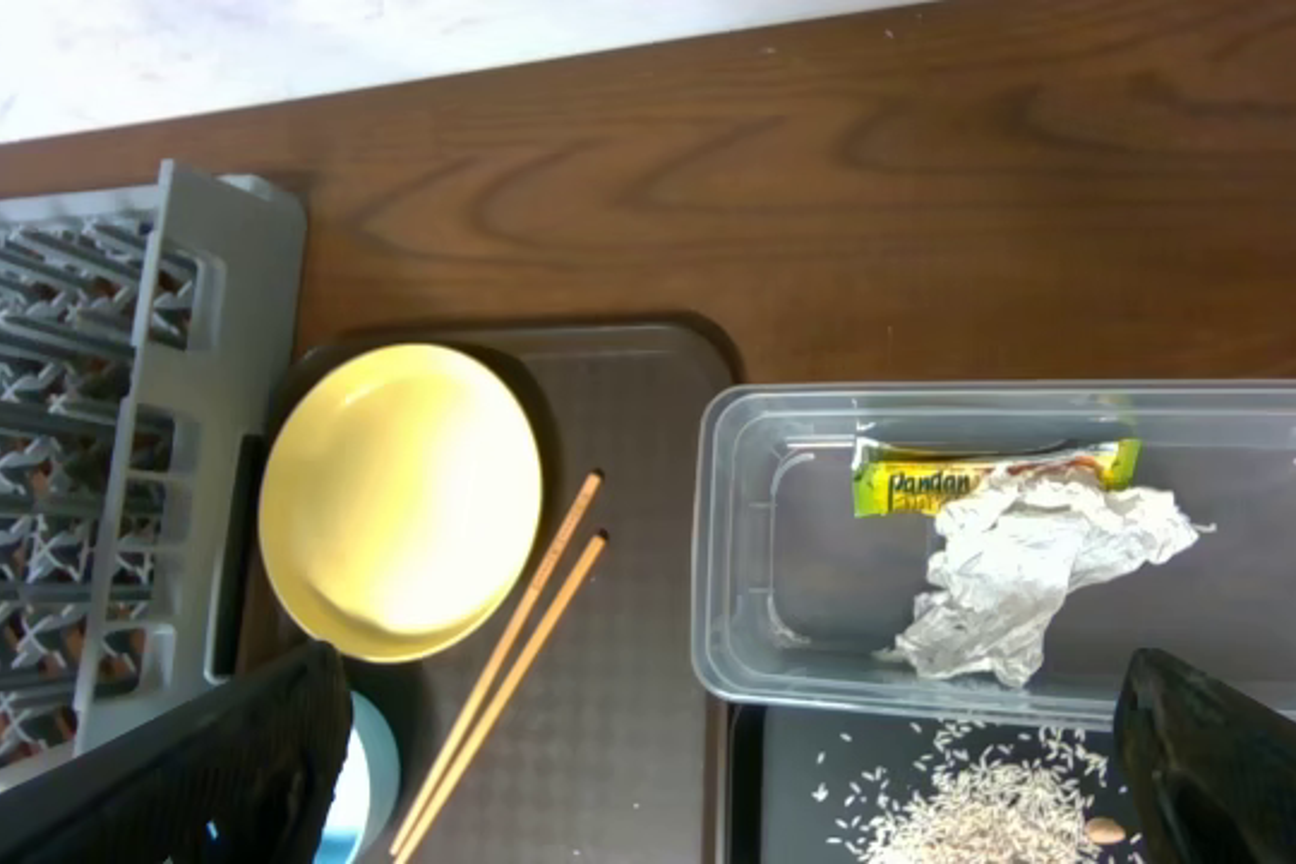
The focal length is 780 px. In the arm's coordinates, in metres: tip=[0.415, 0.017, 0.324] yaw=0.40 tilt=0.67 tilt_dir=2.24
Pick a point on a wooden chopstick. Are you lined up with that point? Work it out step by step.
Wooden chopstick: at (594, 478)
Where the gripper would land if it went straight down: (856, 626)
Error right in the image ~ -0.148 m
Error up in the image ~ 0.081 m
Image right, in the arm's axes = (cos(yaw), sin(yaw)) = (cos(0.40), sin(0.40)) = (0.921, 0.389)
Image up, in the arm's axes = (-sin(yaw), cos(yaw)) = (-0.389, 0.921)
Move = error right * image right + error up * image up = -0.148 * (0.921, 0.389) + 0.081 * (-0.389, 0.921) = (-0.168, 0.017) m
Goal = tip + move = (0.415, 0.017) + (-0.168, 0.017) = (0.247, 0.034) m
Length of the move = sqrt((-0.168)**2 + 0.017**2) = 0.169 m
Lined up (within 0.02 m)? 0.169 >= 0.02, so no
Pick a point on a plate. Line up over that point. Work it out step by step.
Plate: at (402, 490)
Where the gripper would land if it went straight down: (856, 626)
Error right in the image ~ -0.273 m
Error up in the image ~ 0.078 m
Image right, in the arm's axes = (cos(yaw), sin(yaw)) = (cos(0.40), sin(0.40)) = (0.921, 0.389)
Image up, in the arm's axes = (-sin(yaw), cos(yaw)) = (-0.389, 0.921)
Move = error right * image right + error up * image up = -0.273 * (0.921, 0.389) + 0.078 * (-0.389, 0.921) = (-0.282, -0.034) m
Goal = tip + move = (0.415, 0.017) + (-0.282, -0.034) = (0.133, -0.017) m
Length of the move = sqrt((-0.282)**2 + (-0.034)**2) = 0.284 m
Lined up already (within 0.02 m)? 0.284 >= 0.02, so no
